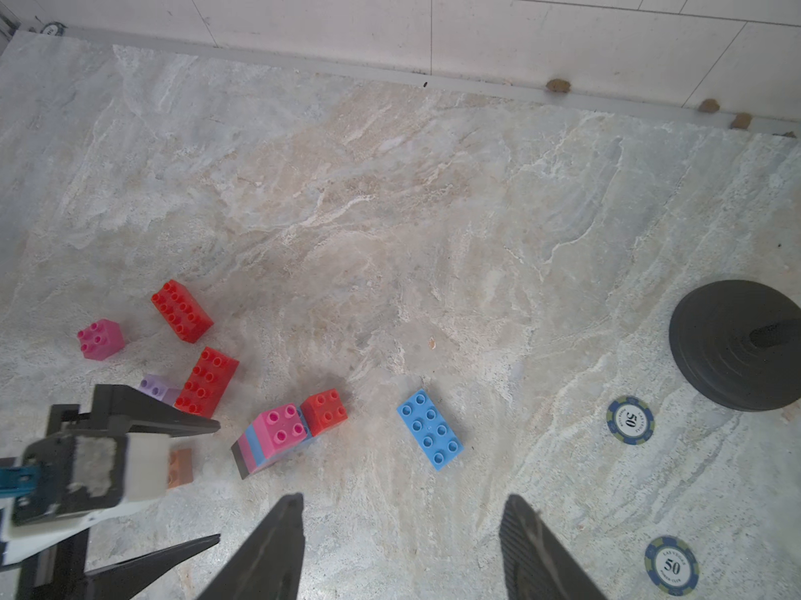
Would a gripper entering from the left border of the photo reach the small red square lego brick at pixel x=174, y=303 sooner than one entering from the right border?
A. no
B. yes
Answer: B
If pixels are streamed from the bottom row upward, does the blue brick at pixel x=438, y=442 arrive after the small red square lego brick at pixel x=174, y=303?
A. no
B. yes
Answer: A
To correct an aim that landed on the small red square lego brick at pixel x=174, y=303 when the poker chip at pixel x=629, y=413 was the target, which way in the image should it move, left or right?
A. left
B. right
Answer: B
Putting the blue brick at pixel x=438, y=442 and the poker chip at pixel x=629, y=413 in a lunchbox without changing their sideways order in the image, on which side does the poker chip at pixel x=629, y=413 end up: left or right?
A. left
B. right
Answer: B
